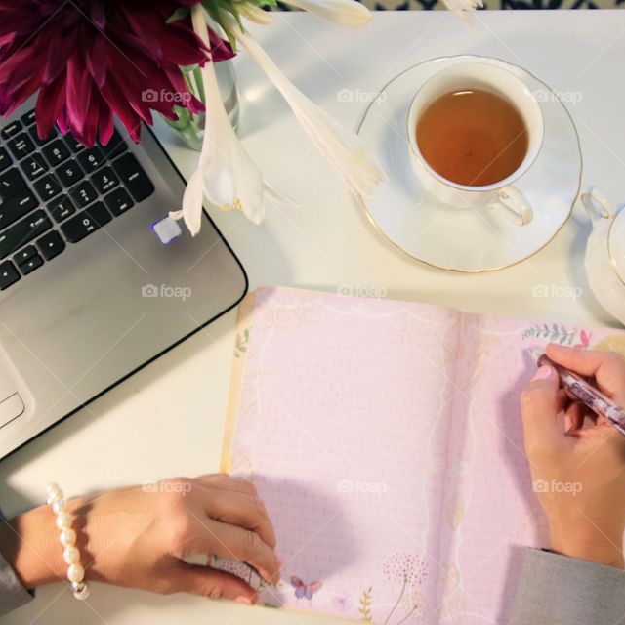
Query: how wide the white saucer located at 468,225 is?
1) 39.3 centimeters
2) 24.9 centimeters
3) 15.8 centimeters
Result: 3)
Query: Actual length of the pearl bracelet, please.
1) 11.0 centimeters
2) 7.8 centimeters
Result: 2)
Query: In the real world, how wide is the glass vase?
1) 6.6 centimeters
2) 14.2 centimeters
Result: 1)
